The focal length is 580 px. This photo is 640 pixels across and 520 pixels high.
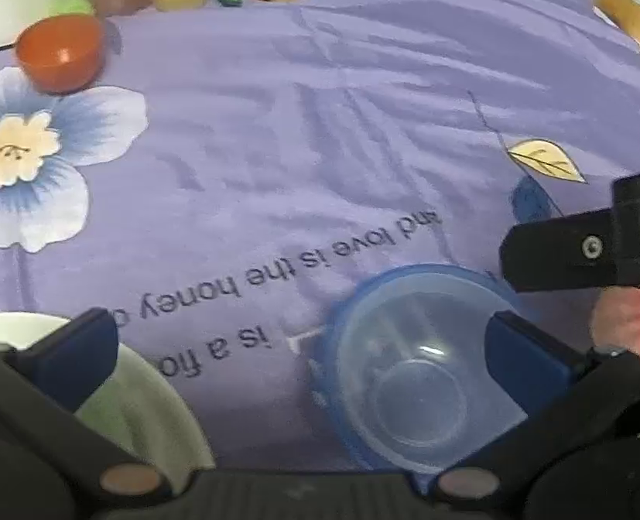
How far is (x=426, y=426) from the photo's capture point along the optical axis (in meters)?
0.259

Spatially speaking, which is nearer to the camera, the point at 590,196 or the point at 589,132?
the point at 590,196

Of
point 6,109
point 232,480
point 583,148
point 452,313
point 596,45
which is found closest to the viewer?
point 232,480

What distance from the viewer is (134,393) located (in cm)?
23.2

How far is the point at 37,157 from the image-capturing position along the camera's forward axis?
0.326 meters

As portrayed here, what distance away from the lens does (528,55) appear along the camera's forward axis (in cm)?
43.9

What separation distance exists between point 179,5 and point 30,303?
0.912ft

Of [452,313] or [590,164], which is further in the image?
[590,164]

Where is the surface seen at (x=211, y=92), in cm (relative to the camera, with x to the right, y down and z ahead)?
(-7.4, -11.3, 37.4)

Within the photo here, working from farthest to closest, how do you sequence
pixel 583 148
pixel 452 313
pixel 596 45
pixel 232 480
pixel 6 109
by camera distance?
1. pixel 596 45
2. pixel 583 148
3. pixel 6 109
4. pixel 452 313
5. pixel 232 480

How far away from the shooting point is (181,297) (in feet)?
0.933

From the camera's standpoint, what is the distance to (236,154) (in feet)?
1.133

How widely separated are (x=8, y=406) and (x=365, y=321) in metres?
0.188

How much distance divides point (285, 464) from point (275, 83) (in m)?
0.258

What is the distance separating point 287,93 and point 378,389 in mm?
215

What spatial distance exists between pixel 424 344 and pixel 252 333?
3.34 inches

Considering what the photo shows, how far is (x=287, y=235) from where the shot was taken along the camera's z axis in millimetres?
313

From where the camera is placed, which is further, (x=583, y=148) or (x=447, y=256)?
(x=583, y=148)

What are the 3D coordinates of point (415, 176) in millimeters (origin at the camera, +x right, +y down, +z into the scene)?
(59, -51, 348)

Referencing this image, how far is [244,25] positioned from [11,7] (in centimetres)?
18.9

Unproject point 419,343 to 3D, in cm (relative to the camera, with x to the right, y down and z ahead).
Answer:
(5.0, 4.3, 28.3)

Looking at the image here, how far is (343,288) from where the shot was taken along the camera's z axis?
29.8 cm

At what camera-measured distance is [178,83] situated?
37.7 centimetres
